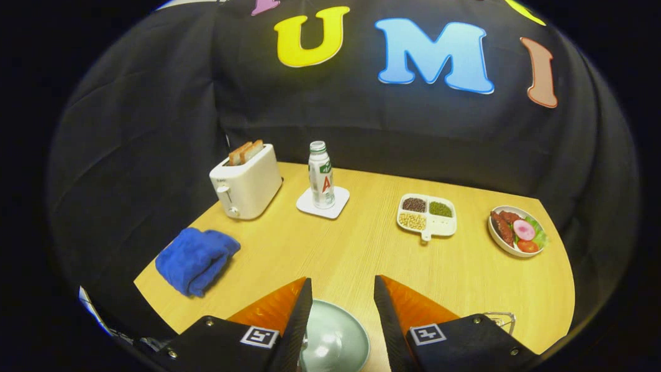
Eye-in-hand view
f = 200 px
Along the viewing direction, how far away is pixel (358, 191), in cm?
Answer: roughly 65.3 centimeters
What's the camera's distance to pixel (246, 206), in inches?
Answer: roughly 20.0 inches
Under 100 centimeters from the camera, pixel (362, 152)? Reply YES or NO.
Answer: YES
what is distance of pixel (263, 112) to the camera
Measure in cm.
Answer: roughly 79.4 centimeters
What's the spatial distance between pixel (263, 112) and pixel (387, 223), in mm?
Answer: roughly 709 millimeters
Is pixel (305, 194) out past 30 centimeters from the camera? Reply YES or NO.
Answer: YES
